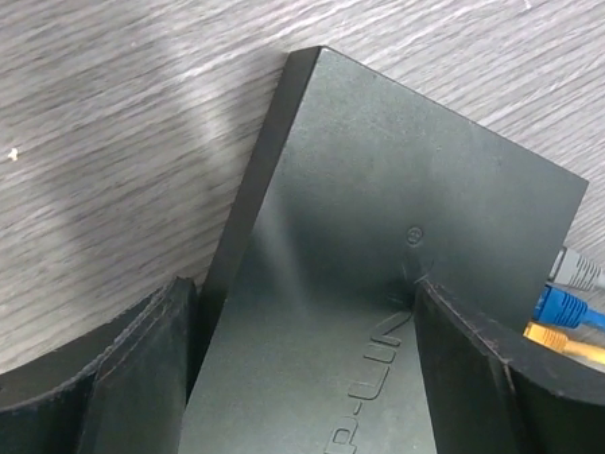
> Between the spot at pixel (208, 6) and the spot at pixel (520, 251), which is nearer the lens?
A) the spot at pixel (208, 6)
B) the spot at pixel (520, 251)
A
> Figure out whether the switch at pixel (399, 240) or the spot at pixel (546, 248) is nearer the camera.
A) the spot at pixel (546, 248)
B) the switch at pixel (399, 240)
B
> Can you tell how far the spot at pixel (318, 325) is from the camera?
A) 52.0 centimetres
B) 27.3 centimetres
C) 14.3 centimetres
C
